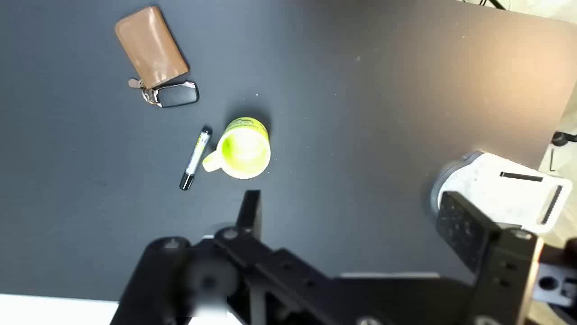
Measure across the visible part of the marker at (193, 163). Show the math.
True size: about 13.0 cm
Edge pixels: (183, 190), (207, 128)
Size in the image = sqrt((207 - 183)^2 + (190 - 128)^2) = 66 px
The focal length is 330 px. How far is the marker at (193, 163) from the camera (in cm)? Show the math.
Distance from the camera = focal length * true size / size in the image = 330 * 13.0 / 66 = 65.0 cm
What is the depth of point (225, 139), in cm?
56.2
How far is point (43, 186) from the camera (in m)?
0.623
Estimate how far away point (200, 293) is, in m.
0.113
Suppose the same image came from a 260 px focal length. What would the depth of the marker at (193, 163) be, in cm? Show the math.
Distance from the camera = focal length * true size / size in the image = 260 * 13.0 / 66 = 51.2 cm
